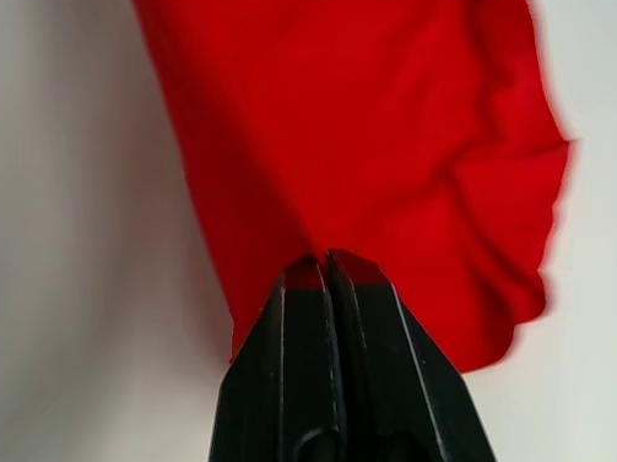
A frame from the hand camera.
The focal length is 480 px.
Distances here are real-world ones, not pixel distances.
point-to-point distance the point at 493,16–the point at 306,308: 31.8 cm
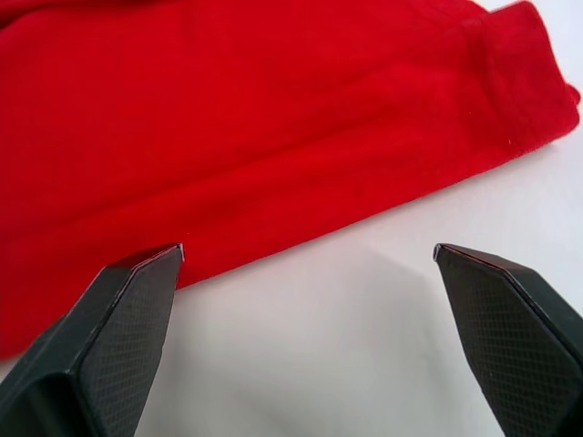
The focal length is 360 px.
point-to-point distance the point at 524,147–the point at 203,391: 13.0 cm
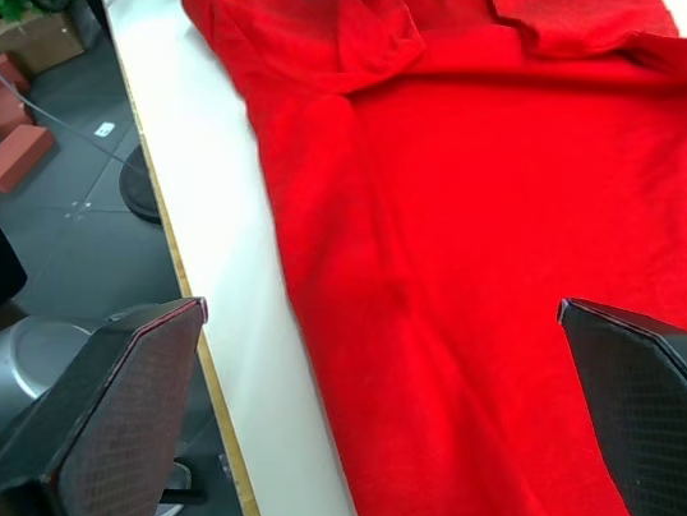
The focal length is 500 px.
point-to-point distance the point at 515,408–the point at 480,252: 6.6 cm
